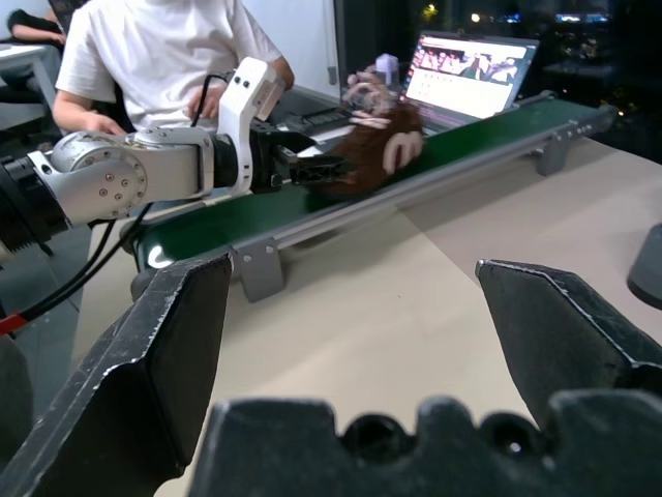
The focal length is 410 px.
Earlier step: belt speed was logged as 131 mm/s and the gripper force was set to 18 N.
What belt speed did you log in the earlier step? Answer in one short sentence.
The logged belt speed was 131 mm/s.

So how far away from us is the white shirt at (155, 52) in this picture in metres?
0.959

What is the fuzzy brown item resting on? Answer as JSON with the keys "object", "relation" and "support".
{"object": "fuzzy brown item", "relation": "on", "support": "green conveyor belt"}

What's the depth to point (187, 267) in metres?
0.079

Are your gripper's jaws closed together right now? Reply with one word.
No

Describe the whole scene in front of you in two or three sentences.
Past the dark jaws of my gripper is a pale tabletop with a long green conveyor belt running across it. Another robot arm, white and silver with a black gripper, reaches over the belt to a fuzzy brown item with pale markings. Behind the belt are a seated person in a white top and an open laptop with its screen on, near a dark window.

